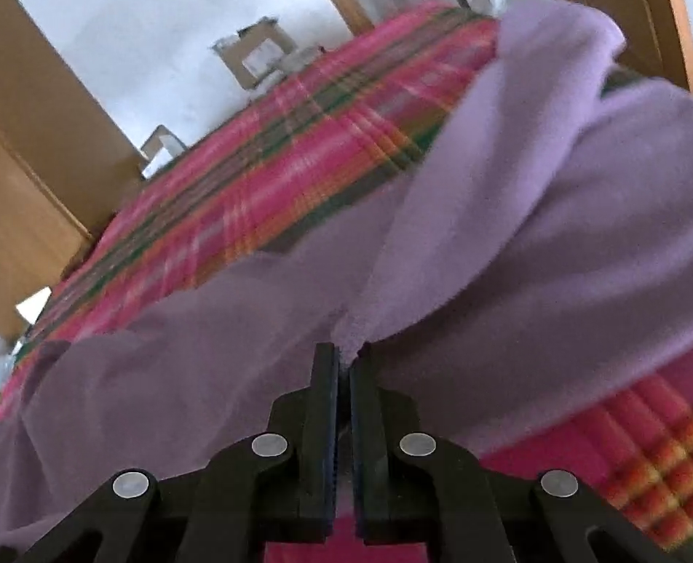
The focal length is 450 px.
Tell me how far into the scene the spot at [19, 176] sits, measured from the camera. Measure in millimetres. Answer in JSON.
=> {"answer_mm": 1049}
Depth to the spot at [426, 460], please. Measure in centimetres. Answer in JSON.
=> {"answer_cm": 7.7}
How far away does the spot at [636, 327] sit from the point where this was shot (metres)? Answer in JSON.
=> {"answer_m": 0.126}
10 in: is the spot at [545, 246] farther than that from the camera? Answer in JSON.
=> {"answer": false}
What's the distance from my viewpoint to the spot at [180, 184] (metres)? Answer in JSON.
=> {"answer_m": 0.600}
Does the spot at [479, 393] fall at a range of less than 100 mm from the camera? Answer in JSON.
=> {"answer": false}
